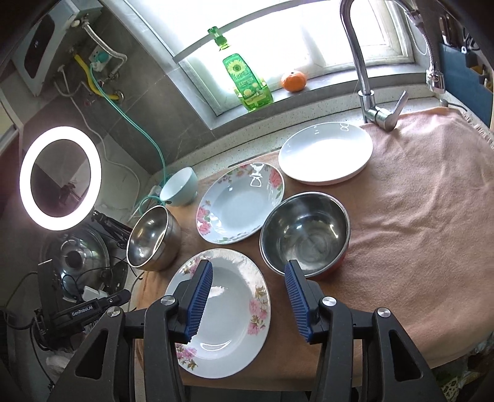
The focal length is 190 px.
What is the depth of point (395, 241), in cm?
19.3
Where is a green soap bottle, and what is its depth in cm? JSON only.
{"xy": [253, 91], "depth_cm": 44.2}
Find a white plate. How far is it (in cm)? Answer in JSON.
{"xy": [232, 332], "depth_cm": 22.5}
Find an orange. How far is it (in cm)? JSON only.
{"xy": [294, 81], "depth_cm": 41.7}
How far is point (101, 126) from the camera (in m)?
0.51
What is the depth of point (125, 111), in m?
0.48
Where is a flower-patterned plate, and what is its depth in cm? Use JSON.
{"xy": [239, 201], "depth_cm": 37.2}
